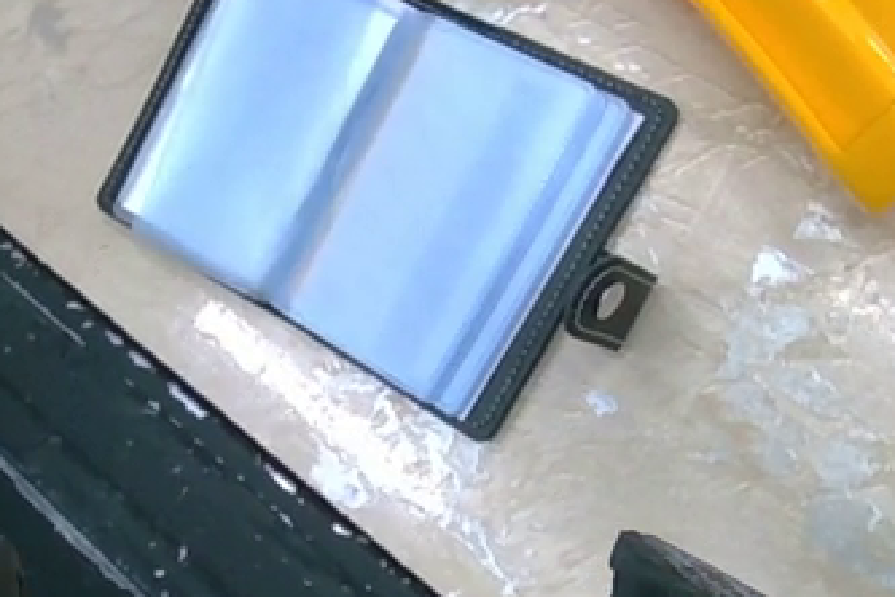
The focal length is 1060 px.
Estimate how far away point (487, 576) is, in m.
0.297
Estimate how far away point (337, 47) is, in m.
0.310
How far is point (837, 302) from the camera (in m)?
0.257
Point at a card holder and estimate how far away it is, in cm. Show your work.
Position in the image: (407, 176)
Edges: (325, 343), (482, 21)
Size in pixels = sqrt((482 - 325)^2 + (343 - 21)^2) = 358 px
Physical size: about 10.0 cm
Depth = focal length * physical size / size in pixels = 1060 * 10.0 / 358 = 29.6 cm
